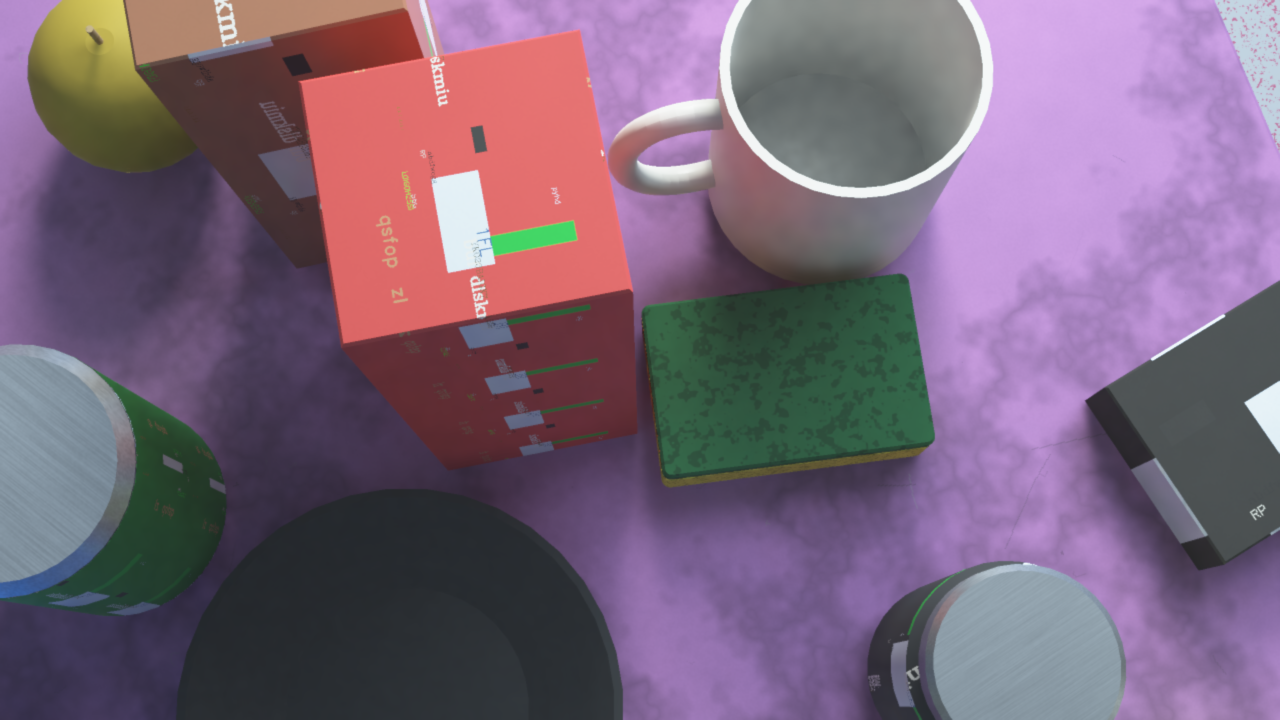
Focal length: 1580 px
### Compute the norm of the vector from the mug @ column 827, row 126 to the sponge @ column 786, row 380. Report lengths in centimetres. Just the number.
10.5

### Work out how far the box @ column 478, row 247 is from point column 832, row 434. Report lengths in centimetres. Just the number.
20.4

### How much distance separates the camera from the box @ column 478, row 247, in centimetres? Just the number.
36.9

